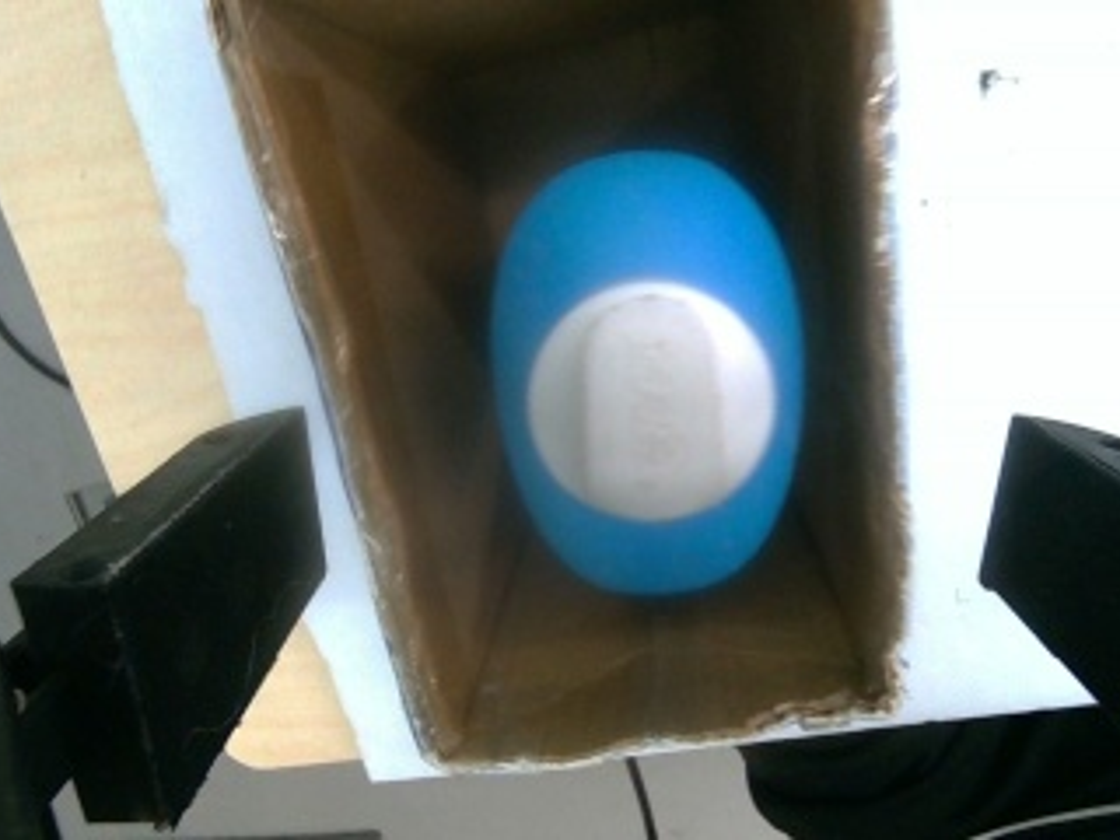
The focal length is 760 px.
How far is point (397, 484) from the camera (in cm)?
15.0
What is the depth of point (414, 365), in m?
0.170
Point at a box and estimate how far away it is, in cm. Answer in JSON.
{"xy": [418, 106], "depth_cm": 20.7}
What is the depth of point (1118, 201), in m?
0.260
